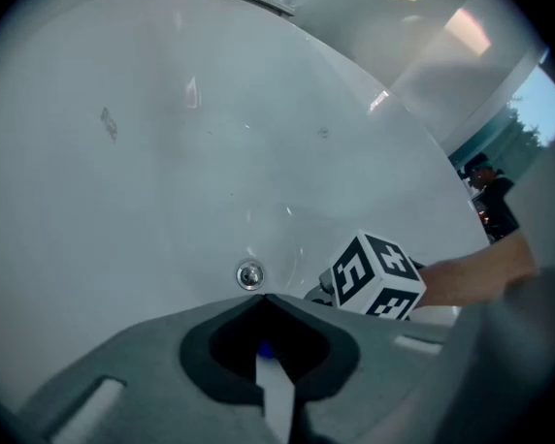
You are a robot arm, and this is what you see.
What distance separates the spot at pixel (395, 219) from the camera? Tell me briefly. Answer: Roughly 27.6 cm from the viewpoint.
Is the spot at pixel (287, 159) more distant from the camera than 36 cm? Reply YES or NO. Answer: YES
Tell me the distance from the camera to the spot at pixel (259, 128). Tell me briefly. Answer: Somewhere near 53.1 cm.
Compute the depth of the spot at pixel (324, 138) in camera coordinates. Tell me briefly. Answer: That's 39.5 cm.
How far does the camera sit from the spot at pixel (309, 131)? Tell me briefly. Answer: I'd say 42.6 cm.
